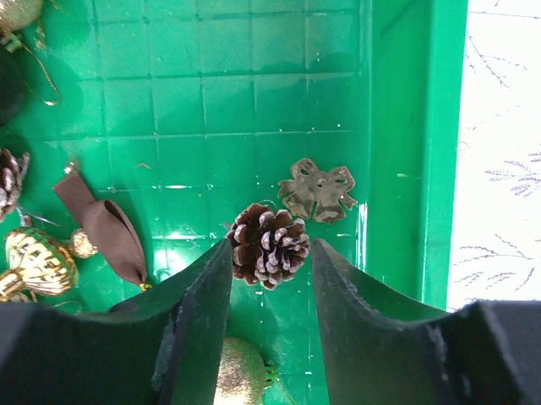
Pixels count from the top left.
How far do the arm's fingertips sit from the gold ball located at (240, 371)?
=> Approximately 6.2 cm.
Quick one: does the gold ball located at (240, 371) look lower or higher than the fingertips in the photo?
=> Lower.
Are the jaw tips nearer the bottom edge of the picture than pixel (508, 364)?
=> No.
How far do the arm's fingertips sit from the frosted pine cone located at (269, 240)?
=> Approximately 0.4 cm.
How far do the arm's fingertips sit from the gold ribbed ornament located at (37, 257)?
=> Approximately 10.9 cm.
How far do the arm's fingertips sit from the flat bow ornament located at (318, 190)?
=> Approximately 4.0 cm.
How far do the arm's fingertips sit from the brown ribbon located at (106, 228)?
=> Approximately 8.1 cm.
